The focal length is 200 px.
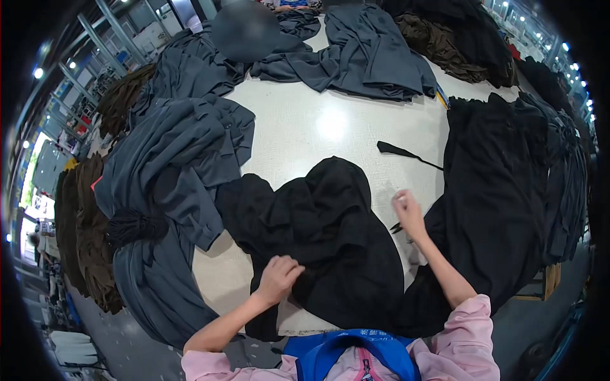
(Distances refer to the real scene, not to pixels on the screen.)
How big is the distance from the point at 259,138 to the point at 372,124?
1.300 ft

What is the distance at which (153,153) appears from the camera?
0.426 metres

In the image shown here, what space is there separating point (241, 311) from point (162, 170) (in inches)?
17.01

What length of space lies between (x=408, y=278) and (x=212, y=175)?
2.073 ft

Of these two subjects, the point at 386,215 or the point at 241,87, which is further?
the point at 241,87

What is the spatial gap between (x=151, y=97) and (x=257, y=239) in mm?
1145

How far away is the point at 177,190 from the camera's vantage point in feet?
1.583

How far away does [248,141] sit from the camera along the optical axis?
2.118 ft

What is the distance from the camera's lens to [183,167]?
501 millimetres

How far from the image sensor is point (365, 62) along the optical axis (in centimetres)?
63.6

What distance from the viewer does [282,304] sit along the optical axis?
18.05 inches

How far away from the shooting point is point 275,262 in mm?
394

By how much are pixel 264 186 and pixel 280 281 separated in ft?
0.899

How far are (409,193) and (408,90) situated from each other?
479 millimetres

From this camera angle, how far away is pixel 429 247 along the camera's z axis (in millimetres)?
319

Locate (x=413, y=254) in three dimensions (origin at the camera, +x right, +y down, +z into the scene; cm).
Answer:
(29.6, 15.2, 46.2)

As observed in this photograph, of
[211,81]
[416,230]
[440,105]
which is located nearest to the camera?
[416,230]

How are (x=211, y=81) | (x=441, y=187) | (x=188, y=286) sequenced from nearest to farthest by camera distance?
(x=188, y=286) → (x=441, y=187) → (x=211, y=81)

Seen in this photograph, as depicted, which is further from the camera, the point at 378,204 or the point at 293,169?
the point at 293,169

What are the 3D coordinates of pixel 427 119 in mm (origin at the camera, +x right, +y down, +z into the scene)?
(464, -302, 591)

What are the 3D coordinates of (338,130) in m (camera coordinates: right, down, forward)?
(0.111, -0.231, 0.622)

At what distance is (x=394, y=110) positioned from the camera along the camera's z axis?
2.052ft

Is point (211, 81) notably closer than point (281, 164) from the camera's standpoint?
No
